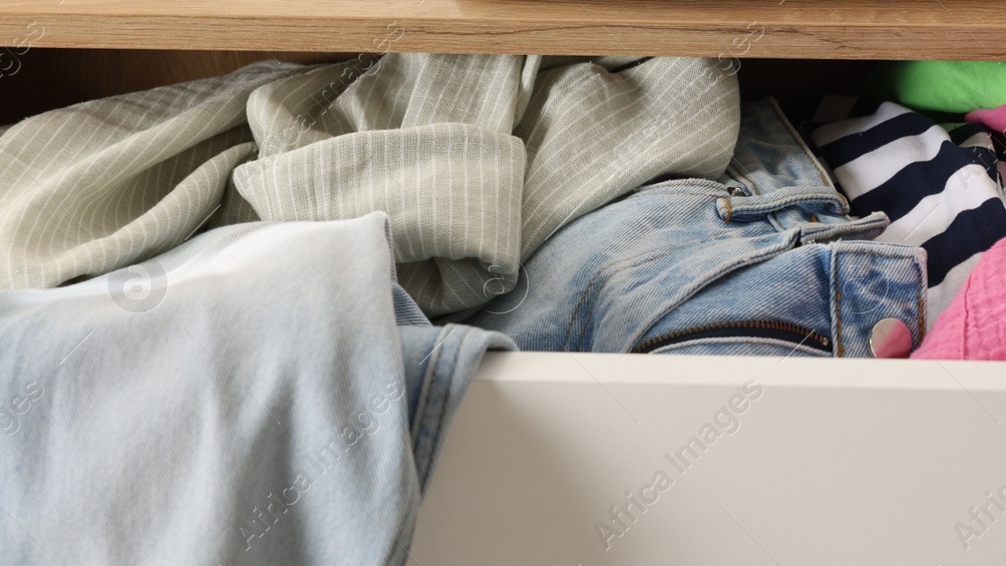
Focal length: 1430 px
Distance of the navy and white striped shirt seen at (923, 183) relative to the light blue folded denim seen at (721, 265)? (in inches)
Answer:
Approx. 5.0 in.
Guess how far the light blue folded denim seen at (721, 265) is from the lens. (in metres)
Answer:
Approx. 0.604 m.
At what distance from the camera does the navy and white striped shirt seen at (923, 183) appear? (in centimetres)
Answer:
Approx. 67.7 cm.
